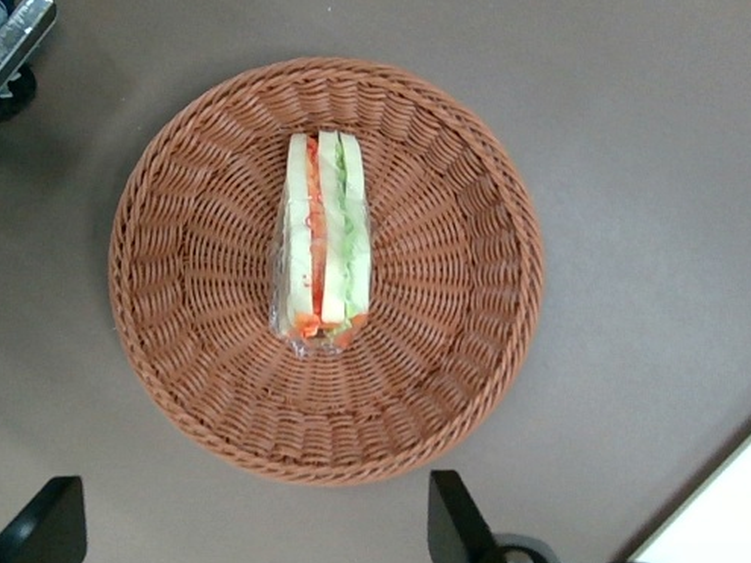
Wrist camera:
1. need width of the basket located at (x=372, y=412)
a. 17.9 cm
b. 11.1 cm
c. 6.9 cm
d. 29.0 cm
d. 29.0 cm
